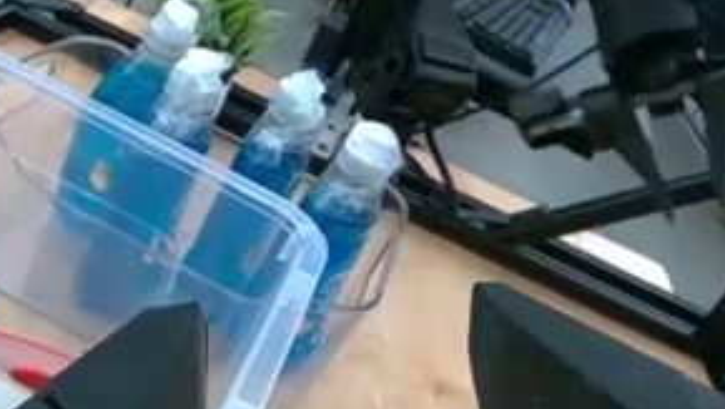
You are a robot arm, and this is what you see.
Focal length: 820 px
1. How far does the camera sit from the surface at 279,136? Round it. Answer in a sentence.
The depth is 47 cm.
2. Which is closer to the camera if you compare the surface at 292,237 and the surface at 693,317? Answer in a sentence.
The surface at 292,237 is nearer.
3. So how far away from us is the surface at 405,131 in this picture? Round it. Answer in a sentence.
The surface at 405,131 sits about 77 cm away.
